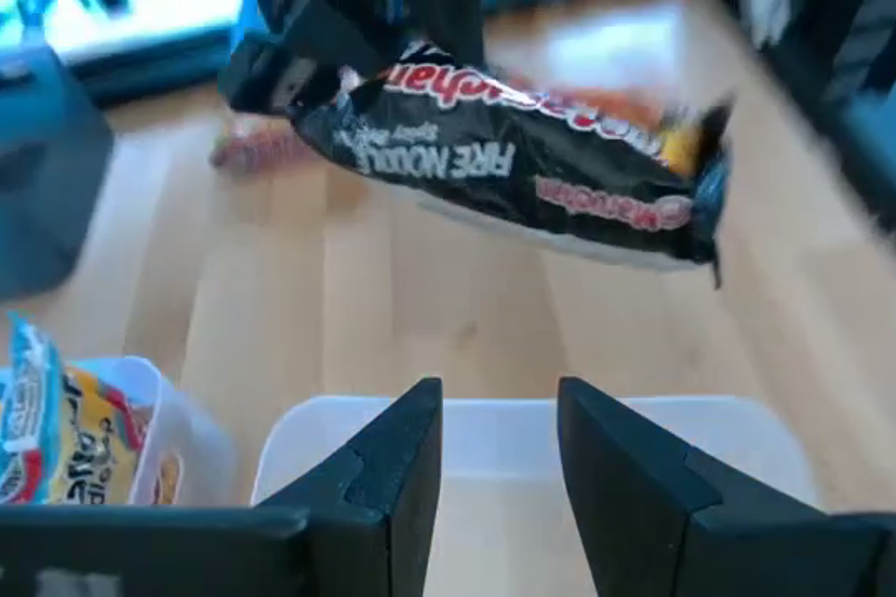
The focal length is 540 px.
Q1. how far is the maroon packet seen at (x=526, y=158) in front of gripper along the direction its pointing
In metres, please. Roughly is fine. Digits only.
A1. 0.08

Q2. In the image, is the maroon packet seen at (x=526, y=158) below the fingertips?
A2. no

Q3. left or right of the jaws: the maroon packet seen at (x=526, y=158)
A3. right

